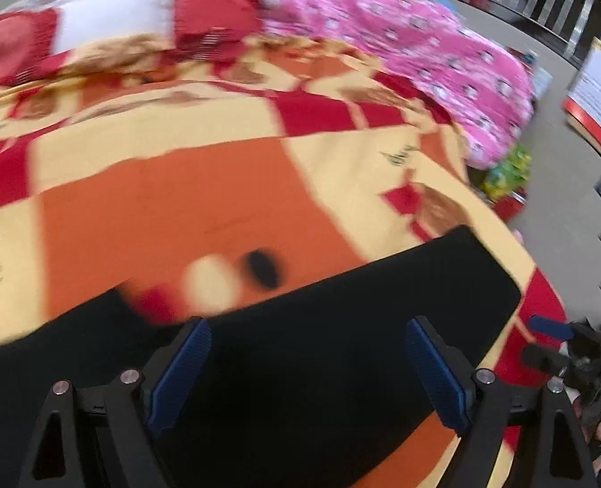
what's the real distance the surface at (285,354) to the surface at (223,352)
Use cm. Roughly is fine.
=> As the crow flies, the surface at (285,354) to the surface at (223,352) is 3 cm.
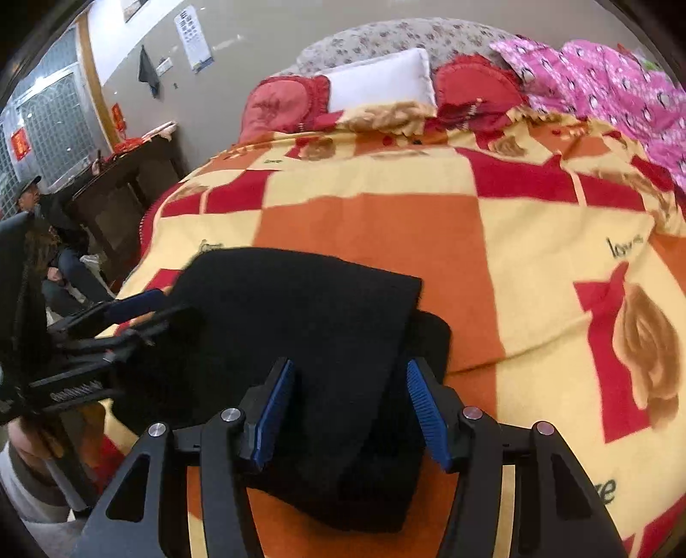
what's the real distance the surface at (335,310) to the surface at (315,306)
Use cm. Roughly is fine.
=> As the crow flies, the surface at (335,310) to the surface at (315,306) is 1 cm.
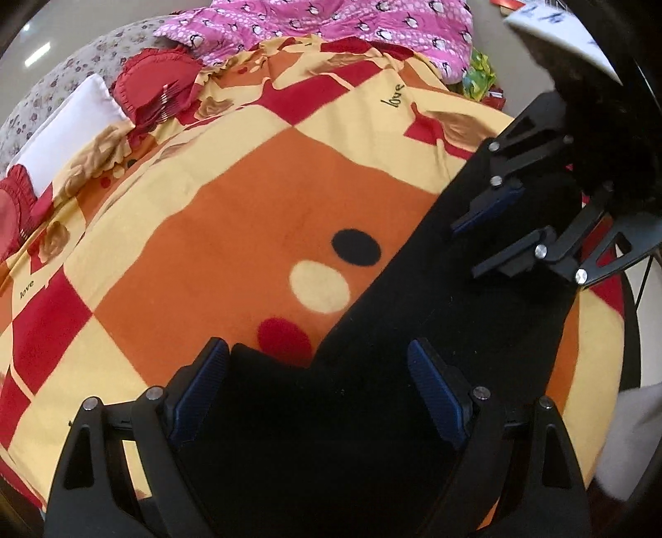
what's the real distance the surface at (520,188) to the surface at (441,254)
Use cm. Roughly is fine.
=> As the crow flies, the surface at (520,188) to the surface at (441,254) is 7 cm.
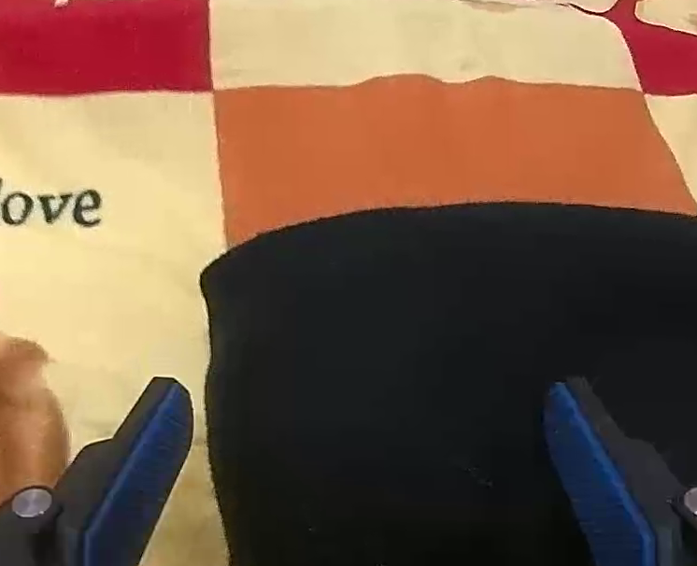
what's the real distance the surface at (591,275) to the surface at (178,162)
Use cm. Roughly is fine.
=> As the crow flies, the surface at (591,275) to the surface at (178,162) is 16 cm.
